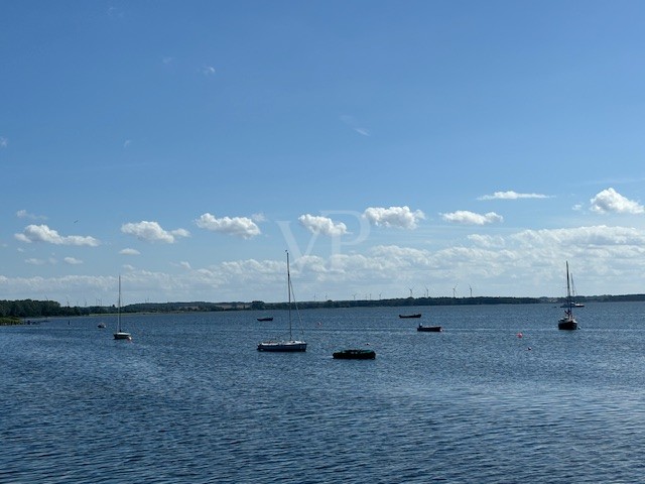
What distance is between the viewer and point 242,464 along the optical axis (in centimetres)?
4850

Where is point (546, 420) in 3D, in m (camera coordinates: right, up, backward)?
(19.12, -15.25, -61.31)

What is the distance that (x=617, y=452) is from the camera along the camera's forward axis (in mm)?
49719

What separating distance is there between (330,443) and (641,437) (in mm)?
23386

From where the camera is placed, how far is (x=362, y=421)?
63094 millimetres

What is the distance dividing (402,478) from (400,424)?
17176 mm

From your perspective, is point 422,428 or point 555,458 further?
point 422,428

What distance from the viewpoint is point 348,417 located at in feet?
214

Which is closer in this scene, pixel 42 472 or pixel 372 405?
pixel 42 472

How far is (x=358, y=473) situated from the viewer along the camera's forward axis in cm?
4581

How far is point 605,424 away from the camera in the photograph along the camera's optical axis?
59562 mm

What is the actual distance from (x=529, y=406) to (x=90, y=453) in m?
40.3

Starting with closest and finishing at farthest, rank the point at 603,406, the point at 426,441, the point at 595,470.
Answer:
the point at 595,470 → the point at 426,441 → the point at 603,406

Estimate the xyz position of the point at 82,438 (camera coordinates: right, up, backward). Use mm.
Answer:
(-19250, -15698, -57594)

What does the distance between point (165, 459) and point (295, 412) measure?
2009cm

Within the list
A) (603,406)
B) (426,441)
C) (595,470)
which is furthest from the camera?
(603,406)

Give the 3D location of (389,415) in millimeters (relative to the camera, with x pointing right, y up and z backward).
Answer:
(6127, -15894, -65750)

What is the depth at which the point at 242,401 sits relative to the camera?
76500mm

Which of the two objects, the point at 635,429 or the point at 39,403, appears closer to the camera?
the point at 635,429

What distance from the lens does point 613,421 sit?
60.4 m

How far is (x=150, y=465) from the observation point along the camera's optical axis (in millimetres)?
48531

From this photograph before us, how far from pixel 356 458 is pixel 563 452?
14.5 metres

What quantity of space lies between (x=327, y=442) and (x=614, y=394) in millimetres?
37070
